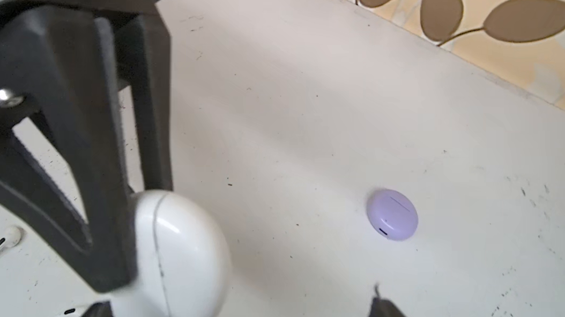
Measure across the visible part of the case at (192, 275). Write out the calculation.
True size ≈ 3.2 cm
Edge pixels: (136, 257), (228, 287)
Size in the image = √((228 − 136)² + (287 − 257)²) = 97 px
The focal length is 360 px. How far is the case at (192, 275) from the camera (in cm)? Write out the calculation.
Depth = focal length × true size / size in the image = 360 × 3.2 / 97 = 11.9 cm
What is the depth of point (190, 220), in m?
0.12
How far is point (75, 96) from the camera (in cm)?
9.6
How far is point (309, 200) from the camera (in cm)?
37.6
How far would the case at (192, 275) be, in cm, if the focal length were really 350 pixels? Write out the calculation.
Depth = focal length × true size / size in the image = 350 × 3.2 / 97 = 11.5 cm
